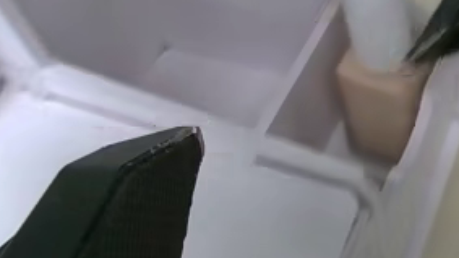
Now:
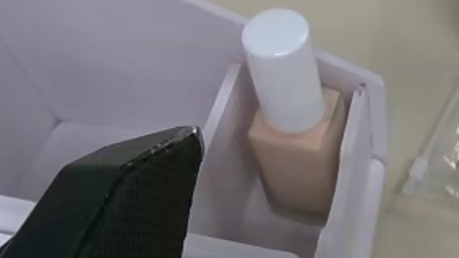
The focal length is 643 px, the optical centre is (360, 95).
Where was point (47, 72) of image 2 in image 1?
out of view
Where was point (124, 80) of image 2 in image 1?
[229, 10]
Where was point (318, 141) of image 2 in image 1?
[401, 85]
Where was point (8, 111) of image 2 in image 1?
[125, 27]
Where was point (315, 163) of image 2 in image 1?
[395, 106]
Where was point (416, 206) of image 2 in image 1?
out of view
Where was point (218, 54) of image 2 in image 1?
out of view
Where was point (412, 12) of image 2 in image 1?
out of view
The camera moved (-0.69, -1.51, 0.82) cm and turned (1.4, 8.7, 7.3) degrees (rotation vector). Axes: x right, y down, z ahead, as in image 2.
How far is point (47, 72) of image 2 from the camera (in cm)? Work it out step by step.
In image 1: out of view, so can't triangulate
Estimated depth: about 29.0 cm
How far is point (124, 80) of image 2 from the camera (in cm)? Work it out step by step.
In image 1: (229, 10)
Lens distortion: small
Without the rotation = (229, 10) rotated by (-1.4, -8.7, -7.3) degrees = (115, 47)
Disparity in y = 47 - 80 = -33 px
Pixels from centre = 47 - 95 = -48 px
Depth = (focal length * move down - pixels from centre * move ahead) / disparity = (643 * (-1.51) - (-48) * 0.82) / (-33) = (-970.93 - (-39.36)) / (-33) = -931.57 / (-33) = 28.2 cm
